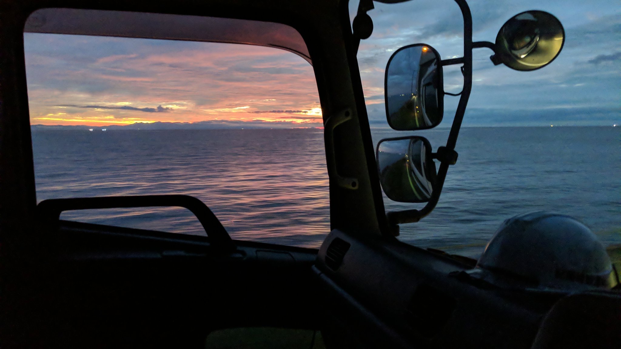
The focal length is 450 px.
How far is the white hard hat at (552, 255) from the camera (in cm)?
104.2
